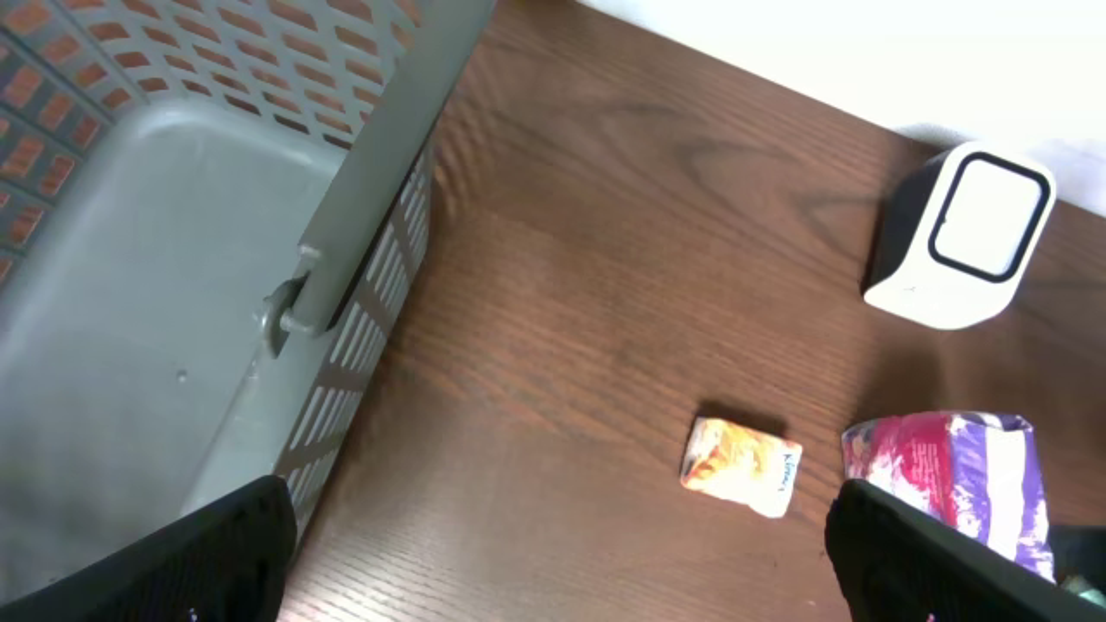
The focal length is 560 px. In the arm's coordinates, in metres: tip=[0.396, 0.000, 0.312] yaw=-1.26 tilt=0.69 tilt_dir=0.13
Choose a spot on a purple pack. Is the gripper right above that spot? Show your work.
Purple pack: at (951, 460)
Spot straight below the gripper: (489, 456)
Gap right in the picture ≈ 0.287 m
Gap up in the picture ≈ 0.000 m
Picture right, in the arm's axes = (cos(yaw), sin(yaw)) = (cos(-1.26), sin(-1.26)) = (0.306, -0.952)
Picture up, in the arm's axes = (-sin(yaw), cos(yaw)) = (0.952, 0.306)
Move = gap right · picture right + gap up · picture up = 0.287 · (0.306, -0.952) + 0.000 · (0.952, 0.306) = (0.088, -0.273) m
New position = tip + move = (0.396, 0.000) + (0.088, -0.273) = (0.484, -0.273) m
Length of the move = √(0.088² + (-0.273)²) = 0.287 m
Lined up (within 0.02 m)? 0.287 ≥ 0.02, so no
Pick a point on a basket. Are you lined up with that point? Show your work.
Basket: at (216, 121)
Spot straight below the gripper: (489, 456)
Gap right in the picture ≈ -0.202 m
Gap up in the picture ≈ 0.231 m
Picture right, in the arm's axes = (cos(yaw), sin(yaw)) = (cos(-1.26), sin(-1.26)) = (0.306, -0.952)
Picture up, in the arm's axes = (-sin(yaw), cos(yaw)) = (0.952, 0.306)
Move = gap right · picture right + gap up · picture up = -0.202 · (0.306, -0.952) + 0.231 · (0.952, 0.306) = (0.158, 0.263) m
New position = tip + move = (0.396, 0.000) + (0.158, 0.263) = (0.554, 0.263) m
Length of the move = √(0.158² + 0.263²) = 0.307 m
Lined up (within 0.02 m)? 0.307 ≥ 0.02, so no
